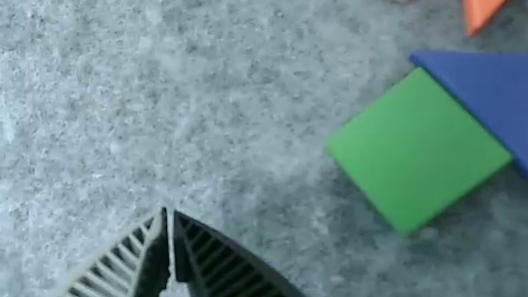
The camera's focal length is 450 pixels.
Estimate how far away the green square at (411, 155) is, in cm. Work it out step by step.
Actual size ≈ 3.5 cm
Edges: (365, 192), (466, 112)
Size in the image = √((466 - 365)² + (192 - 112)²) = 129 px
Distance = focal length · actual size / size in the image = 450 · 3.5 / 129 = 12.2 cm
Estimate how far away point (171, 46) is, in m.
0.164
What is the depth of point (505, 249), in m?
0.128
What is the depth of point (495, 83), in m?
0.126
